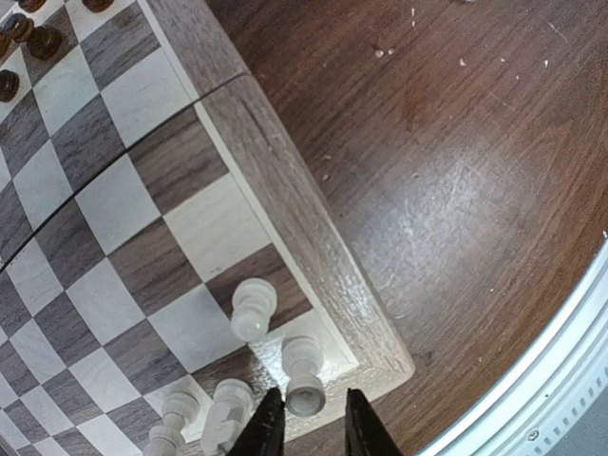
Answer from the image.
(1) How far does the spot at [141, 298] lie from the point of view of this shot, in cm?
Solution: 11.3
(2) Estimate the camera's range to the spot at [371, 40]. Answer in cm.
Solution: 12.8
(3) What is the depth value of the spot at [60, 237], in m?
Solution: 0.106
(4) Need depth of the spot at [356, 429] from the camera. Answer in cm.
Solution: 7.0
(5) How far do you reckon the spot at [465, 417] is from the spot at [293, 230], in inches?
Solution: 6.5
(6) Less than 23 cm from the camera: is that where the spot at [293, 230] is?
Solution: yes
